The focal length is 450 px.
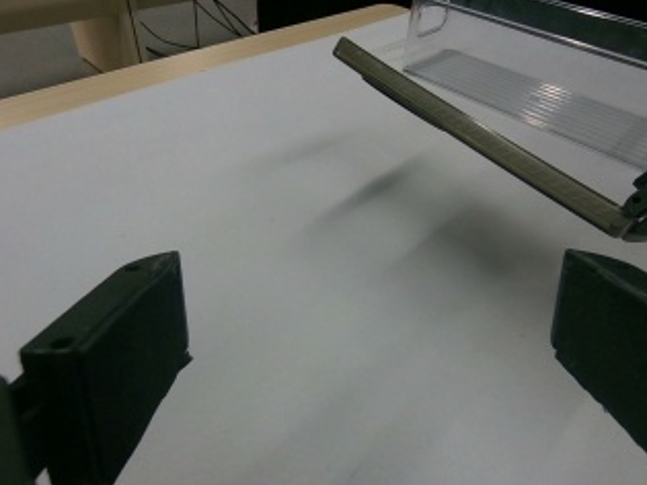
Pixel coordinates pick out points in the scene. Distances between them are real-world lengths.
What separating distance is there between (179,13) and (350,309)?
2.195 metres

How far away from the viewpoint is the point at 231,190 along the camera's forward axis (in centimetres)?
29.4

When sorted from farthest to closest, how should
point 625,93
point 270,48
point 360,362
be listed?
point 270,48 > point 625,93 > point 360,362

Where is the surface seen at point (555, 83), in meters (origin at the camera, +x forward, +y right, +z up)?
(0.380, 0.202, 0.139)

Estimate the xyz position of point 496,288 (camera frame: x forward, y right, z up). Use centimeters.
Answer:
(24.5, 9.6, -2.6)

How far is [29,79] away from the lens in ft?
6.076

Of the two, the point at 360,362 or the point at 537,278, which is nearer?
the point at 360,362

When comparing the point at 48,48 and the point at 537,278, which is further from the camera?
the point at 48,48

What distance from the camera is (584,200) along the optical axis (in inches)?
7.09

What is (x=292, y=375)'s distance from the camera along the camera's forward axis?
0.200 meters

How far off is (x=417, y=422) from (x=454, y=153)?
0.225 metres

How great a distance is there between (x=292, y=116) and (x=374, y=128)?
0.226ft

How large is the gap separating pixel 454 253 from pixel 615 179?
0.552 ft

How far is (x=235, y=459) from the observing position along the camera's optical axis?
0.560 ft

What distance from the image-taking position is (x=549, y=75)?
0.378 m

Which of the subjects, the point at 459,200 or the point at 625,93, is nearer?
the point at 459,200

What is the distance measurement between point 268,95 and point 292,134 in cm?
6.9

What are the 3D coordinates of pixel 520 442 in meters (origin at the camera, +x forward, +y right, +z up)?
(0.183, 0.082, -0.084)

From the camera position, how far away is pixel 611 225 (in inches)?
7.08

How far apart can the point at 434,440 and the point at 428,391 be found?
2.2 centimetres

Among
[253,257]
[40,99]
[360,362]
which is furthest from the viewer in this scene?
[40,99]

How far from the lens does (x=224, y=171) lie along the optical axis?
30.9 cm

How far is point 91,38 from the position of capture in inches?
71.68
